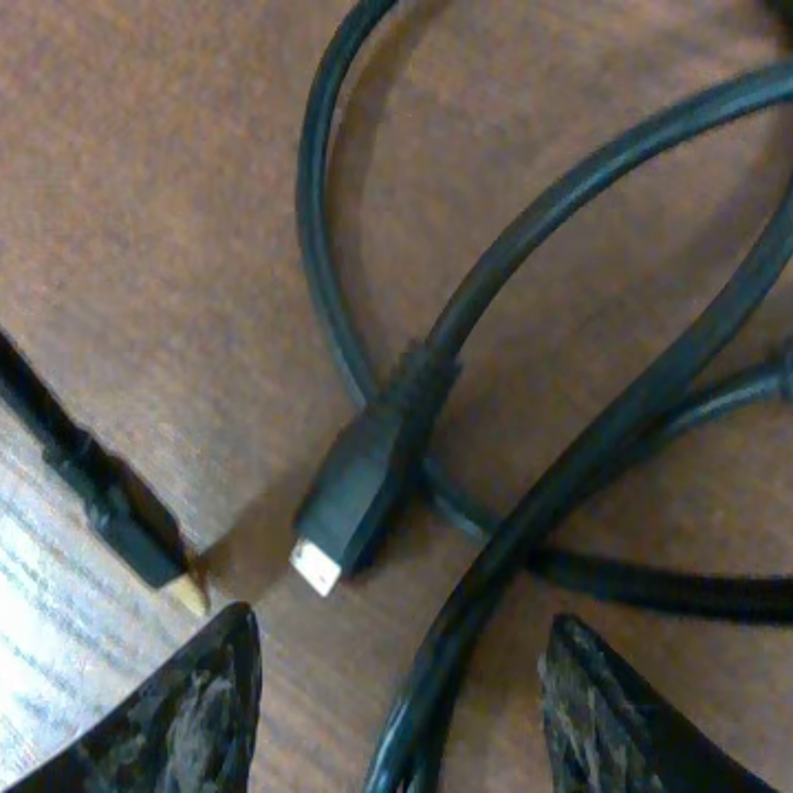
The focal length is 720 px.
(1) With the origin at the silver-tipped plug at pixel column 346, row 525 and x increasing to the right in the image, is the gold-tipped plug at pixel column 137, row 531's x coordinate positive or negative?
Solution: Negative.
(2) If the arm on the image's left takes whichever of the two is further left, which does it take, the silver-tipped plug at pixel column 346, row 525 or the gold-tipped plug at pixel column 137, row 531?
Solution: The gold-tipped plug.
